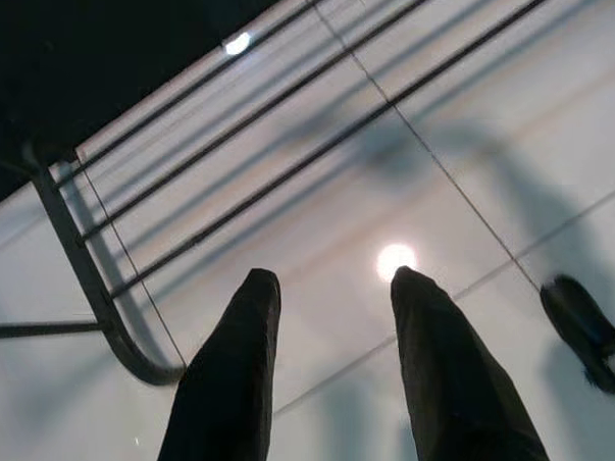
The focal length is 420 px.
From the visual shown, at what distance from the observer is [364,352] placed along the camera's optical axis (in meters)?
0.627

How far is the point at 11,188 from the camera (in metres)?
0.796

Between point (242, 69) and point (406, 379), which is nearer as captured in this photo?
point (406, 379)

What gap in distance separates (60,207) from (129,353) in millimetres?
262

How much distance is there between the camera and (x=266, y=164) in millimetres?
700

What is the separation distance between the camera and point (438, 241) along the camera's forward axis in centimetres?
63.6

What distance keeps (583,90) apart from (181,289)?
711mm

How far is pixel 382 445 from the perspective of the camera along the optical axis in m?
0.597

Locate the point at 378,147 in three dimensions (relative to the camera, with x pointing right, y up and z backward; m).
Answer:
(0.117, 0.136, -0.676)

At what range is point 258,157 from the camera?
705 mm

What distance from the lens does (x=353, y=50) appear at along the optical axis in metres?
0.698

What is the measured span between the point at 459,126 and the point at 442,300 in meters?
0.636

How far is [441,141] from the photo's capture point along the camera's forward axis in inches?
25.97

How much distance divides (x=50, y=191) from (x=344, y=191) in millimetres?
469

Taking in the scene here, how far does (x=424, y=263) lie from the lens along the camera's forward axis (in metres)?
0.633

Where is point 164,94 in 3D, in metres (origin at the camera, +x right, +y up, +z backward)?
(-0.263, 0.251, -0.756)

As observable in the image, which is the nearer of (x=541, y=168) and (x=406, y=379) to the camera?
(x=406, y=379)

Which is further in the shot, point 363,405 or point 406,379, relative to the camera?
point 363,405

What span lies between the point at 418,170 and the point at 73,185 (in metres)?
0.629

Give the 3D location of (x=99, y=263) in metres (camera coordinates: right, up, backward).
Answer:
(-0.359, -0.057, -0.706)

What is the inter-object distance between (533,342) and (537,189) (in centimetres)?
22.6
